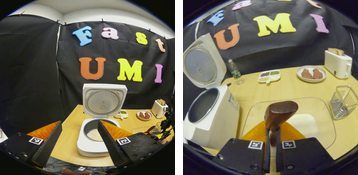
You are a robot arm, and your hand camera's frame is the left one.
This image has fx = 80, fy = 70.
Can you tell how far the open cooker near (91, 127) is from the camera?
Somewhere near 0.426 meters.
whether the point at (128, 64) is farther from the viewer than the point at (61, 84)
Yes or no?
No
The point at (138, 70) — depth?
Estimated at 0.770 meters.
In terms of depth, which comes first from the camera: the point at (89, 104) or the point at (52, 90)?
the point at (89, 104)
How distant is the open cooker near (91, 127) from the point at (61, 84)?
About 0.725 meters.
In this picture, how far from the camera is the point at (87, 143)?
It's 0.246 meters away.
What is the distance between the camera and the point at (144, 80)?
About 0.764 meters.
